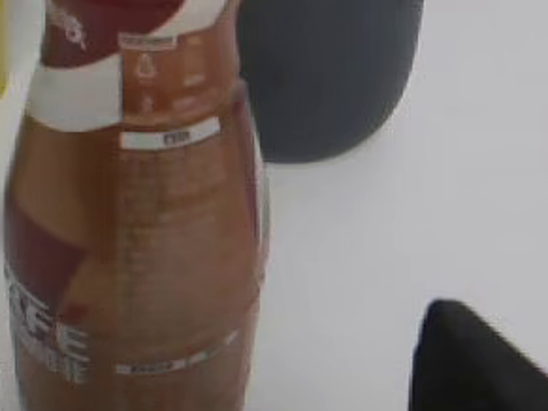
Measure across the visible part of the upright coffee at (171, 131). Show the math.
True size ~ 4.4 cm
Endpoints: (19, 131), (257, 131)
Size in the image = 257 - 19 = 238 px
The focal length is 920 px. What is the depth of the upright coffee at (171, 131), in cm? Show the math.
Distance from the camera = focal length * true size / size in the image = 920 * 4.4 / 238 = 17.0 cm
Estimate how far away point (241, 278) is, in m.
0.18
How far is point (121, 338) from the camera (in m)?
0.18
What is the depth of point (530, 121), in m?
0.34
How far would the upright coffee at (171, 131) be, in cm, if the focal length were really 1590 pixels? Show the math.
Distance from the camera = focal length * true size / size in the image = 1590 * 4.4 / 238 = 29.4 cm
